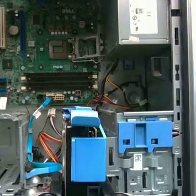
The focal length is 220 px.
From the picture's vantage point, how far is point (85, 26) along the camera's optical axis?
469 millimetres

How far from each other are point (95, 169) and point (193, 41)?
1.647ft

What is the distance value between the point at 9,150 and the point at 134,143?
0.932 feet

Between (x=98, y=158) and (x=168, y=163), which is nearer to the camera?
(x=98, y=158)

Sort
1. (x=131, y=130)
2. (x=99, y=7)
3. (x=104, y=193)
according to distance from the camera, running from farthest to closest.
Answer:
(x=99, y=7) → (x=131, y=130) → (x=104, y=193)

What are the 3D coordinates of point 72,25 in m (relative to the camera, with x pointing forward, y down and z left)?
(0.466, -0.156, 0.056)

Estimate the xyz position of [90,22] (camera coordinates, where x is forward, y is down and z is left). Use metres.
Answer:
(0.471, -0.162, 0.017)

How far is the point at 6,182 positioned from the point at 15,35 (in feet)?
0.969

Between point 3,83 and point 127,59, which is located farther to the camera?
point 127,59

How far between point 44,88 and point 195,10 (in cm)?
39.3

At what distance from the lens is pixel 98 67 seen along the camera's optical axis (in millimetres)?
484

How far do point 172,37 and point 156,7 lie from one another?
5.4 centimetres

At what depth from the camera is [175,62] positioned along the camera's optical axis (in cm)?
34.7

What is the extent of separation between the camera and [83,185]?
0.121m

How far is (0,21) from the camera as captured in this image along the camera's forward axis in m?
0.430

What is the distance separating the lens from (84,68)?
47.4 cm

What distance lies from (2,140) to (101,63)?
0.279 meters

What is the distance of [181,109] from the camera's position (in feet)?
1.146

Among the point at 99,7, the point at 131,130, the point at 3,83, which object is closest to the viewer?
the point at 131,130

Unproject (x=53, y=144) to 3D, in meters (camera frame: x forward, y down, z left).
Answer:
(0.427, 0.094, 0.089)

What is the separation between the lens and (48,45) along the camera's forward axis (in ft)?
1.512

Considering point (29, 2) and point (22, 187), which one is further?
point (29, 2)

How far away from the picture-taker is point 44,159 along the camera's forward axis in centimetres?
47.1
